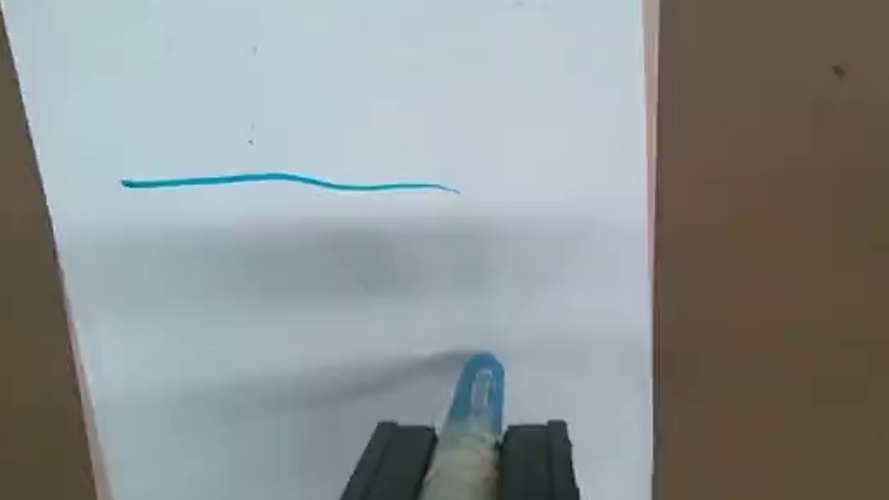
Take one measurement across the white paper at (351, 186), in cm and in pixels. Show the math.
Actual size ≈ 21.7 cm
Edges: (44, 191), (646, 183)
Size in the image = √((646 - 44)² + (191 - 183)²) = 602 px
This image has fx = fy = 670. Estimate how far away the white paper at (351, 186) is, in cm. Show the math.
Distance = focal length × actual size / size in the image = 670 × 21.7 / 602 = 24.2 cm
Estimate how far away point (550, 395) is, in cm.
27.8
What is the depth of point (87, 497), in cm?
24.8
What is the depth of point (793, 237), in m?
0.291
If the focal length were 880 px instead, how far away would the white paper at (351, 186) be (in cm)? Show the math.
Distance = focal length × actual size / size in the image = 880 × 21.7 / 602 = 31.7 cm
